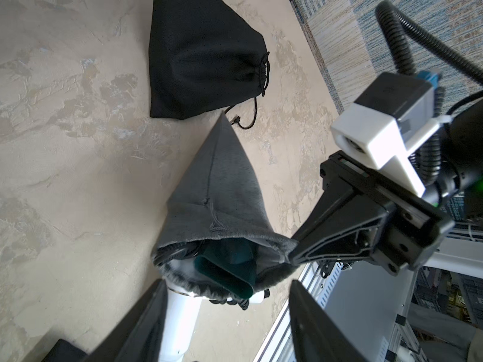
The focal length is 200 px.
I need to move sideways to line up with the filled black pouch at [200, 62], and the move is 4.2 cm to the left.
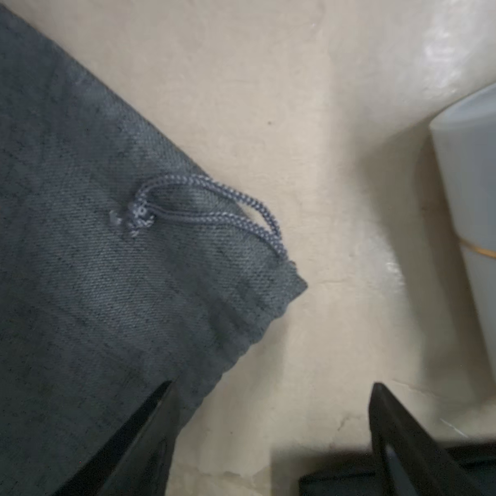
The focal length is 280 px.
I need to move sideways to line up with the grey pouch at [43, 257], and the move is 9.3 cm to the left.
